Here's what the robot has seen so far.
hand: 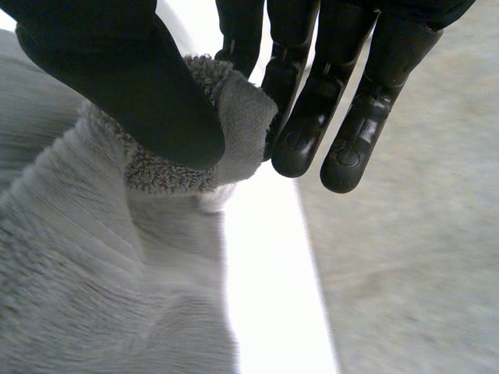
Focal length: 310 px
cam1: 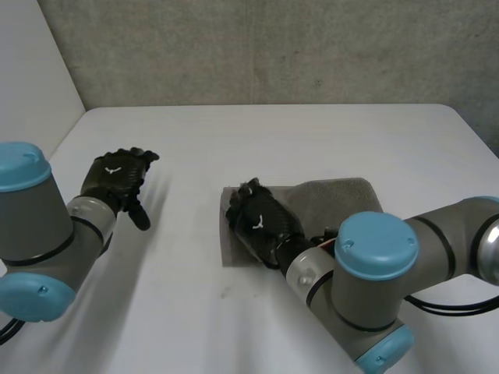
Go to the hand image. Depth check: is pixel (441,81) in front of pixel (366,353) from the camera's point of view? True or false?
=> False.
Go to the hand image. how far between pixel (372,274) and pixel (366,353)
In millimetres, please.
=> ~147mm
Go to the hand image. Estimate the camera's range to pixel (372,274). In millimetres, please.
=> I'd say 615mm.
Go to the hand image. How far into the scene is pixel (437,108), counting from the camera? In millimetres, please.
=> Roughly 657mm from the viewpoint.
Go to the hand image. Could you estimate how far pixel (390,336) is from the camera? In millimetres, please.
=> It's 560mm away.
